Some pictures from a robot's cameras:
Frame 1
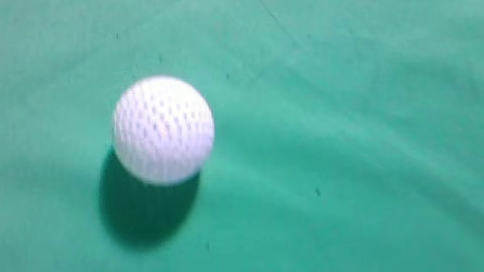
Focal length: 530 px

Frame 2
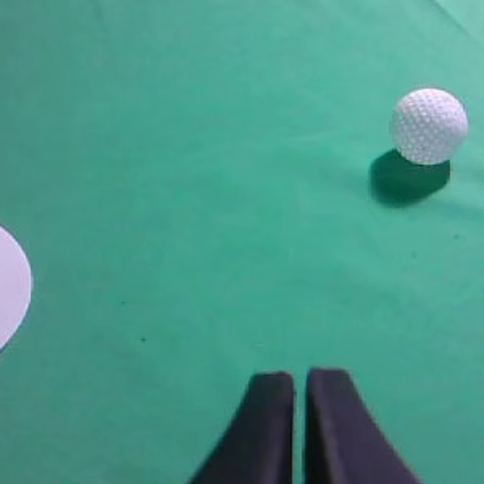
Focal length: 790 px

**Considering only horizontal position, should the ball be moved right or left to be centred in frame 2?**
Left

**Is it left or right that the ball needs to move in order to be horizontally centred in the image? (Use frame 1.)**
Right

